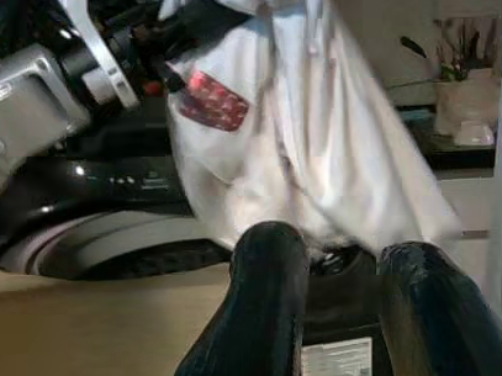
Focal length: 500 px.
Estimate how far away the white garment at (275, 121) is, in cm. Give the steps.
Actual span ≈ 16.9 cm
Opposite edges: (179, 176), (371, 69)
Apparent span = √((371 − 179)² + (176 − 69)²) = 220 px
Depth = focal length × actual span ÷ apparent span = 500 × 16.9 ÷ 220 = 38.4 cm
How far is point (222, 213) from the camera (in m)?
0.404
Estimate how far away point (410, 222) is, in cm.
38.0
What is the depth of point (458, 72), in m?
1.179
